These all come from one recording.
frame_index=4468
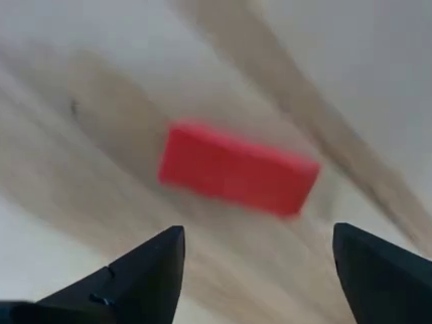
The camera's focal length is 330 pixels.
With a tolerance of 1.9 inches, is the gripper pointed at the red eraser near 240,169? yes
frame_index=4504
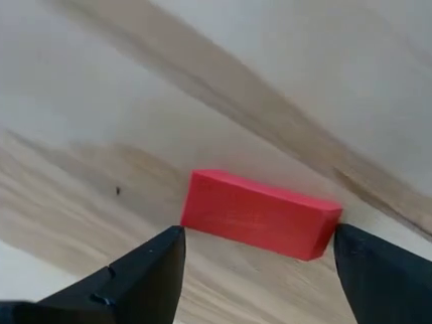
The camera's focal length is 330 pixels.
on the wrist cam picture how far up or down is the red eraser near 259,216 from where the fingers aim up by 0.5 inches
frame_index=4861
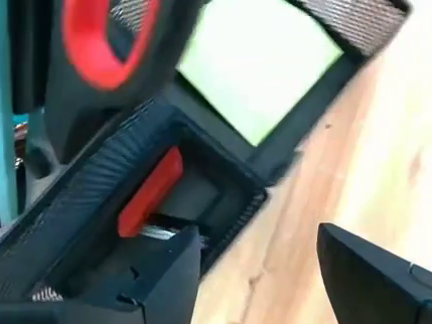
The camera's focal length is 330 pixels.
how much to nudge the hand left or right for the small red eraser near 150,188 left by 2.0 inches
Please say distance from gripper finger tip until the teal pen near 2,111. 3.4 inches
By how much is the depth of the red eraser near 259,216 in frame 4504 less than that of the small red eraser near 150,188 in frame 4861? 2.5 inches
